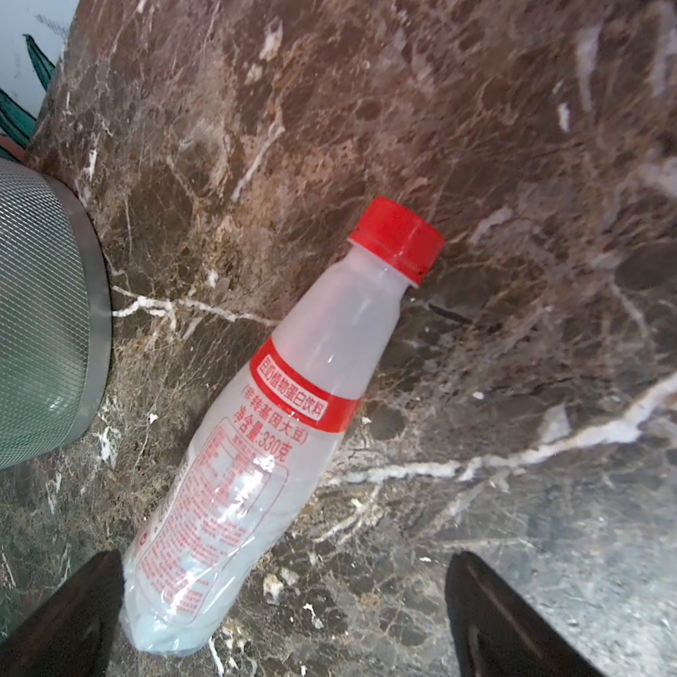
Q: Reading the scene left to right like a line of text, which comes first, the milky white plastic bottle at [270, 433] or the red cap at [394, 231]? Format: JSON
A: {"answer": "the milky white plastic bottle"}
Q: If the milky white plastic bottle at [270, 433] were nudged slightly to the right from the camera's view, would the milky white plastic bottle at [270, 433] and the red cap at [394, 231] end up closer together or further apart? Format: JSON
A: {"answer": "closer together"}
